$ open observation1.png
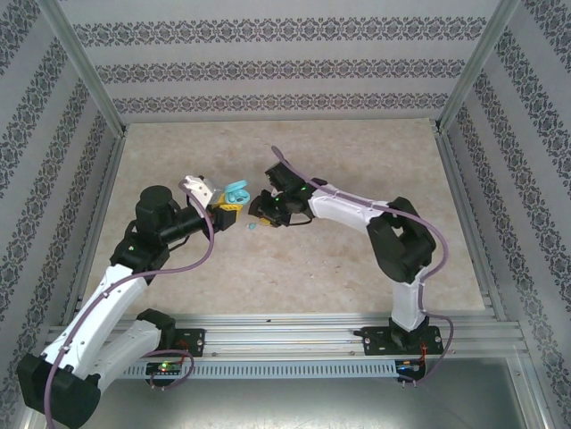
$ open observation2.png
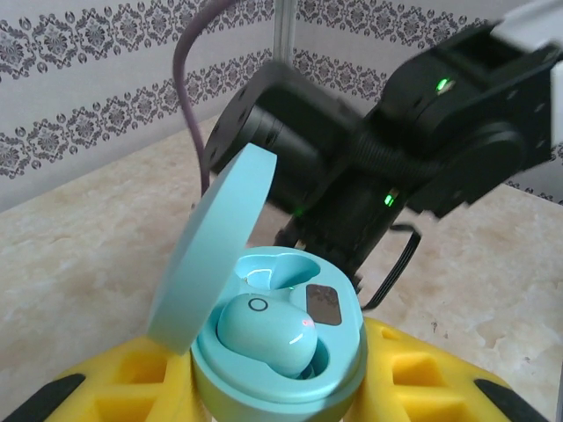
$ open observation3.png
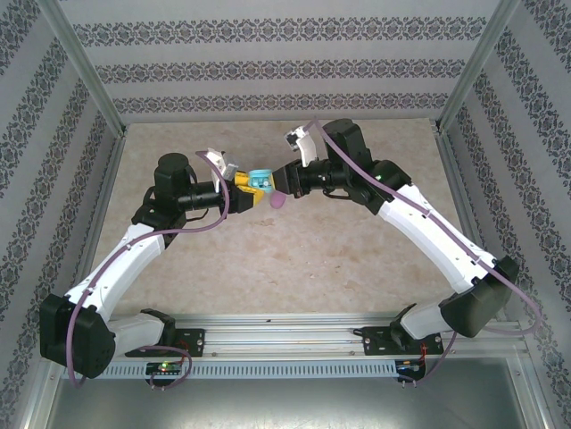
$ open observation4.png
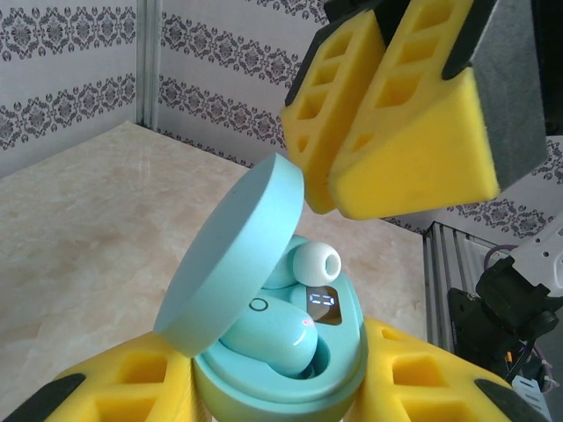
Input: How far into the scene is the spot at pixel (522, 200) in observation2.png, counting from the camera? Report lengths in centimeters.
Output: 60.1 centimetres
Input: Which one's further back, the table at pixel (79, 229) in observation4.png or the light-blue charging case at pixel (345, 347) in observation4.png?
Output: the table
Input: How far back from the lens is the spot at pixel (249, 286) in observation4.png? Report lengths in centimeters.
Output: 6.0 centimetres
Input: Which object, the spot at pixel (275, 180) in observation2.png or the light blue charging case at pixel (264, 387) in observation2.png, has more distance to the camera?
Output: the spot at pixel (275, 180) in observation2.png
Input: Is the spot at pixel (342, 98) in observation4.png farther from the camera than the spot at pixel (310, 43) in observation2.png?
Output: no
